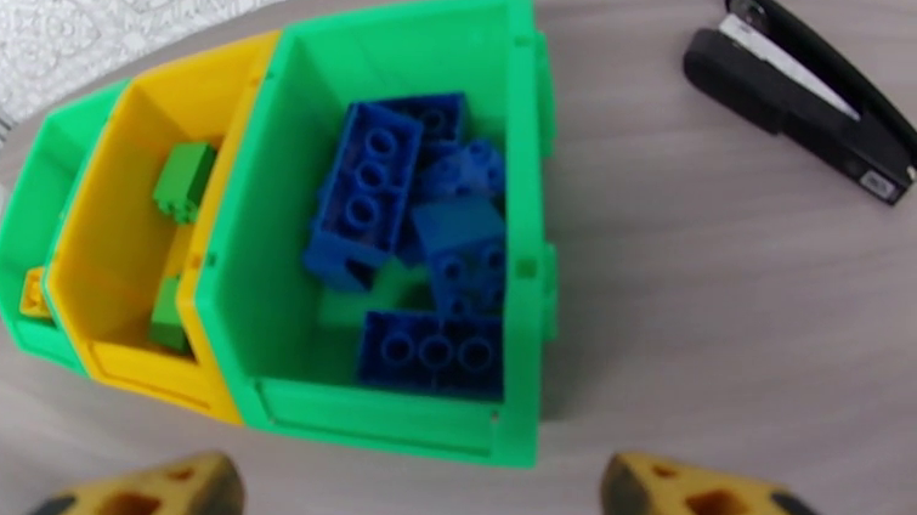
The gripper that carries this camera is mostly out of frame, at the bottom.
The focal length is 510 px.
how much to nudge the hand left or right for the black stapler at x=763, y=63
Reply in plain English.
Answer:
Roughly 165 mm to the right for the black stapler at x=763, y=63.
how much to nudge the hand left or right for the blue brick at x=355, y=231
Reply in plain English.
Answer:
Roughly 31 mm to the left for the blue brick at x=355, y=231.
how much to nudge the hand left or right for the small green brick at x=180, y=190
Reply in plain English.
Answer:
Roughly 144 mm to the left for the small green brick at x=180, y=190.
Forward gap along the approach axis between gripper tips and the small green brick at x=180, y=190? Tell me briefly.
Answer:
About 191 mm along the axis.
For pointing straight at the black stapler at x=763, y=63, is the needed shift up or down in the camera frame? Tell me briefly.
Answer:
Up, in its own frame.
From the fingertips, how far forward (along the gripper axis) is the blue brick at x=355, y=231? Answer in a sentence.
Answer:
That'd be 122 mm.
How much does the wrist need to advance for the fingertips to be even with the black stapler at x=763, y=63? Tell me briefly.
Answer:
Around 157 mm to go.
